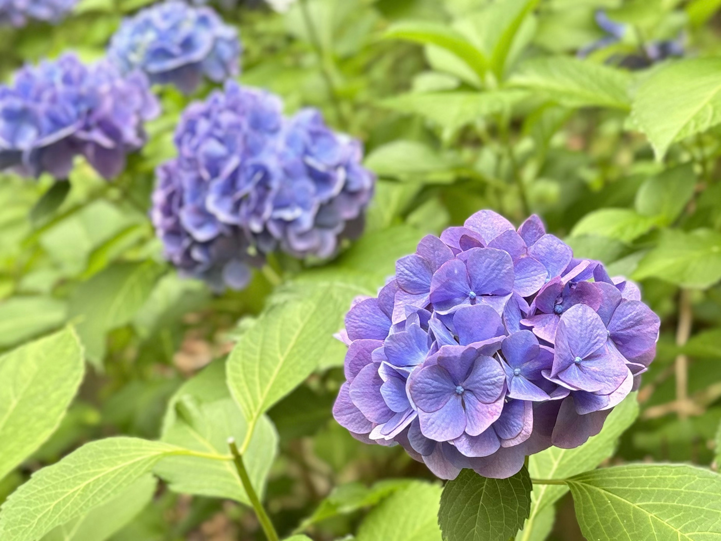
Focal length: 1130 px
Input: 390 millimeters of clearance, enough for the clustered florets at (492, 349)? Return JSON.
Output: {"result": true}
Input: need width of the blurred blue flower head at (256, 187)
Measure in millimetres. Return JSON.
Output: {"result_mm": 165}
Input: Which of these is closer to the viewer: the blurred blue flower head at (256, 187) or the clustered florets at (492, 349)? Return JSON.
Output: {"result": "clustered florets"}
